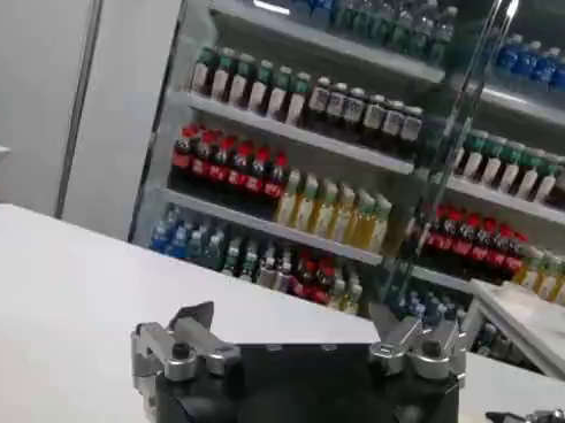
Q: Along the viewing direction, how far away is pixel (x=226, y=233), in metres?
A: 1.59
Q: distance camera pixel (x=265, y=55)
I need it in metres.
A: 1.63
Q: Could you check which is nearer to the camera, pixel (x=123, y=282) or pixel (x=201, y=154)?
A: pixel (x=123, y=282)
Q: Estimate how far pixel (x=471, y=78) lies from pixel (x=529, y=23) in the physical scene. I need it in metres.
A: 0.49
Q: What depth would a depth sensor at the camera report for pixel (x=471, y=78), in metres?
A: 1.24
Q: What is the true 3D distance from pixel (x=123, y=282) to pixel (x=226, y=233), in metres?
A: 1.04
Q: Let me check the distance from pixel (x=58, y=118) to pixel (x=201, y=154). I need it in metres.
A: 1.08
Q: Can you tell how far pixel (x=529, y=23) is from the camera, in metres?
A: 1.46
